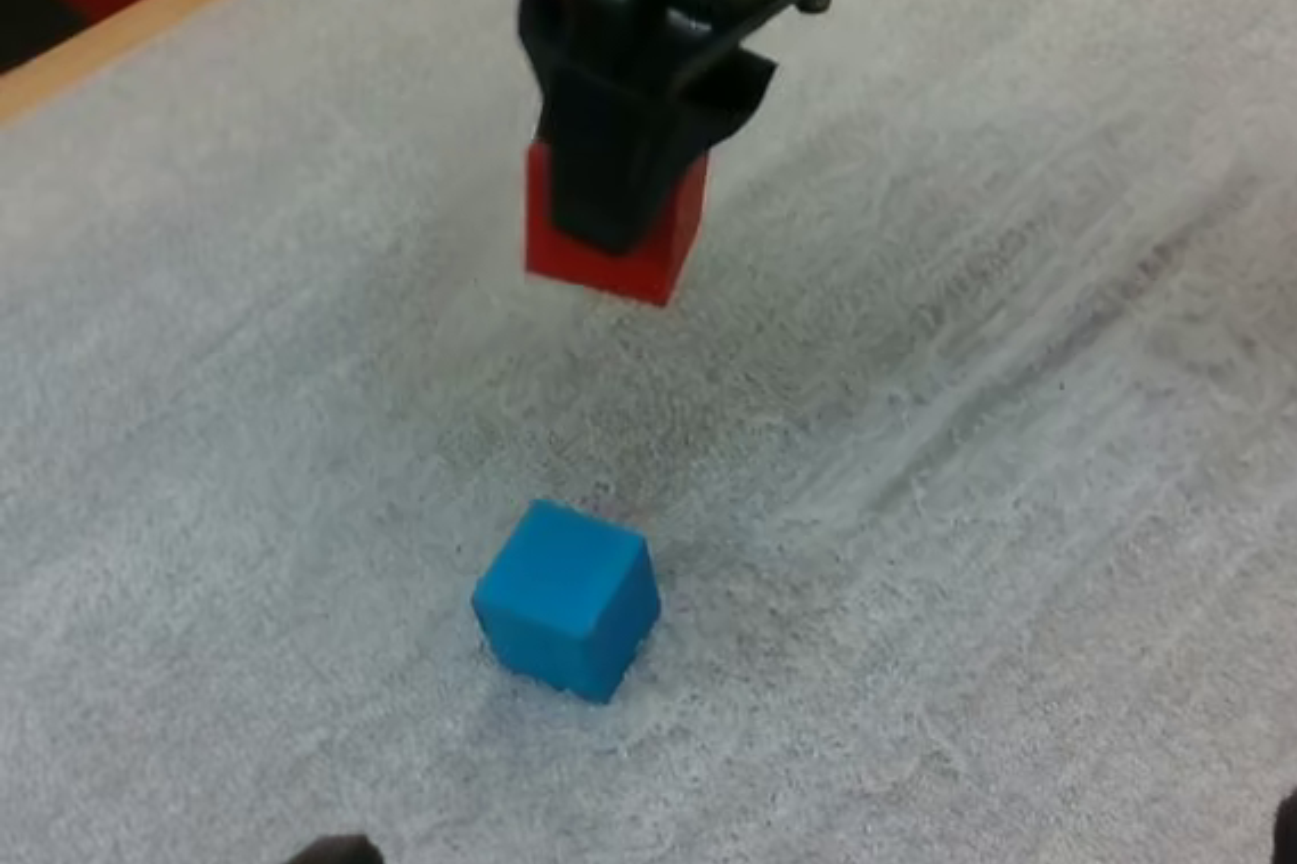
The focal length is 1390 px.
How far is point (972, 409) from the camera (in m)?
0.495
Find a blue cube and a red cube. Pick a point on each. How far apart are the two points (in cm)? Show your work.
Blue cube: pixel (566, 596), depth ≈ 40.8 cm
Red cube: pixel (627, 272), depth ≈ 35.6 cm
Offset in the image plane ≈ 9.0 cm
Depth offset = 40.8 − 35.6 = 5.2 cm
Distance = √(offset in the image plane² + depth offset²) = √(9.0² + 5.2²) = 10.4 cm
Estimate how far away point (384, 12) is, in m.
0.675
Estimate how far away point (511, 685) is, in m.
0.439
